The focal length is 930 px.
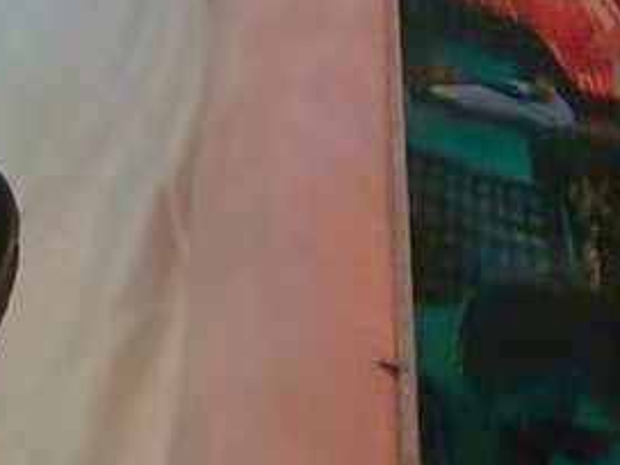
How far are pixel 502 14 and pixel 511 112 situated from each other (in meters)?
0.033

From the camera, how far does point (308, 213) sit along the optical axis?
186 millimetres

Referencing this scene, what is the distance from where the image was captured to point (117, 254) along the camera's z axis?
31.6 centimetres

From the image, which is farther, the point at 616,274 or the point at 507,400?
the point at 507,400

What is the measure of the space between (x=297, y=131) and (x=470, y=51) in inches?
1.72

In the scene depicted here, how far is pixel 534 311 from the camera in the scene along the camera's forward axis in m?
0.170

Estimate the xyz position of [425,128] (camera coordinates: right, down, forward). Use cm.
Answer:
(2.3, -2.2, 19.5)

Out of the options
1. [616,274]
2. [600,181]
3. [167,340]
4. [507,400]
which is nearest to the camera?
[616,274]

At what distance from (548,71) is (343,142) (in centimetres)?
5.0

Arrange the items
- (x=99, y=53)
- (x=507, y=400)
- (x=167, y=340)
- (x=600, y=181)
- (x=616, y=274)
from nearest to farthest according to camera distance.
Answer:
(x=616, y=274) → (x=507, y=400) → (x=600, y=181) → (x=167, y=340) → (x=99, y=53)

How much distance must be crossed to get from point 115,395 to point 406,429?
147 millimetres

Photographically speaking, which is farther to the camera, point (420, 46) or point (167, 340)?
point (167, 340)

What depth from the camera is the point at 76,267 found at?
0.310 meters

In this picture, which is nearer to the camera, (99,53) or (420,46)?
(420,46)

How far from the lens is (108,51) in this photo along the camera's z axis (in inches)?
15.55

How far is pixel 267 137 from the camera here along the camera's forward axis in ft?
0.670

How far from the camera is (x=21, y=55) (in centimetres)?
38.4

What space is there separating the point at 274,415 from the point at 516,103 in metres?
0.086

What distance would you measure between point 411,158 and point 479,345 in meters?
0.043

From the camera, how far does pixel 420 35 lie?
0.697ft

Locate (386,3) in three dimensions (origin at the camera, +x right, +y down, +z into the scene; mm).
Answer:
(18, -55, 224)

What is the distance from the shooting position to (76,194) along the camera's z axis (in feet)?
1.091

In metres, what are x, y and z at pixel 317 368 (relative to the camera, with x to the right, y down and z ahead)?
(0.001, 0.023, 0.164)
